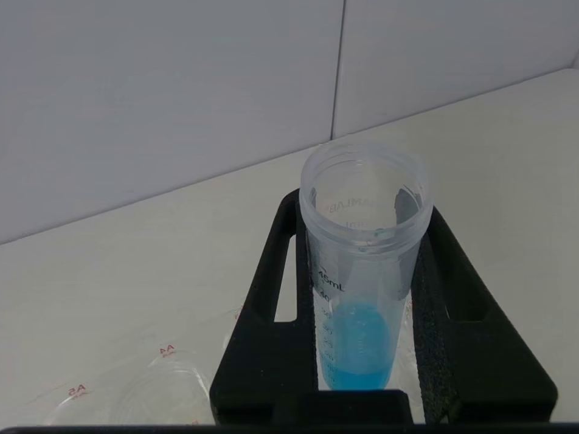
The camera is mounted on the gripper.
The depth of point (132, 148) exceeds that of point (362, 155) by 195 mm.
The depth of point (503, 113) exceeds that of point (92, 32) by 197 mm.
From the look of it, point (572, 395) is 234 mm from the camera.
The photo places point (460, 138) at a depth of 410 mm.
Point (67, 219) has a depth from the camera of 328 mm.
A straight line from point (67, 219) to point (132, 148) would be 81 mm long.
The distance from point (572, 395) to point (92, 32) is 375 mm.
